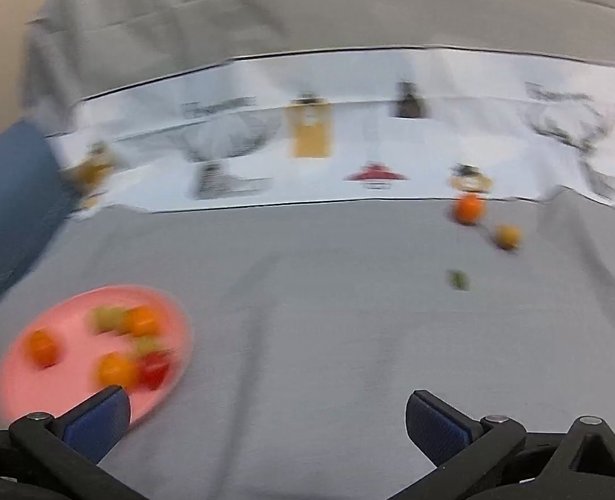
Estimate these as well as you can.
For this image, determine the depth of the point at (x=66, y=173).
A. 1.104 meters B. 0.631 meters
B
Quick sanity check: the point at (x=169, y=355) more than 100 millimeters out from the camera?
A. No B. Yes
B
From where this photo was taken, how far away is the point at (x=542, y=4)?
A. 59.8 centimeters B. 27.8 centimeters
A
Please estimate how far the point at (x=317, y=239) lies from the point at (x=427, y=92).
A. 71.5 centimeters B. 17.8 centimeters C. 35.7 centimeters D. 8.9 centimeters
C
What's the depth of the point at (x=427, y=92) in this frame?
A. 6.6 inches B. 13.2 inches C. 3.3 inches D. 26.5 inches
D
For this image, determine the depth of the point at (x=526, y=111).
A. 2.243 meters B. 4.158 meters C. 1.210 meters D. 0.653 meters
D
